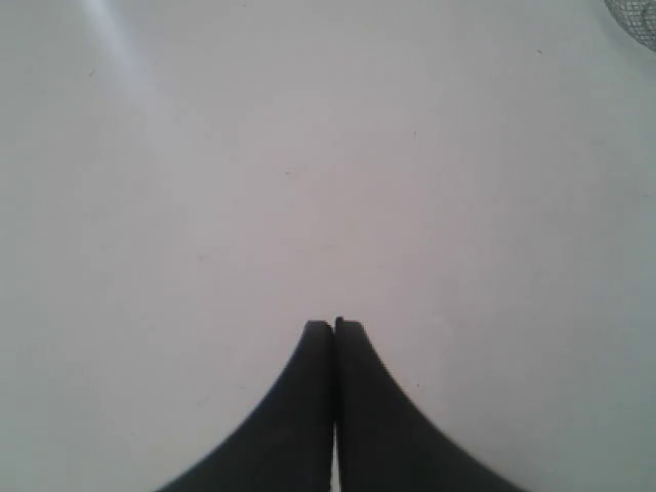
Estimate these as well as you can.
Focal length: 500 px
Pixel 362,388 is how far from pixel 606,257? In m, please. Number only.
0.210
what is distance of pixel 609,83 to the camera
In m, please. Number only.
0.335
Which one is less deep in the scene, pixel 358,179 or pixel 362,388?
pixel 362,388
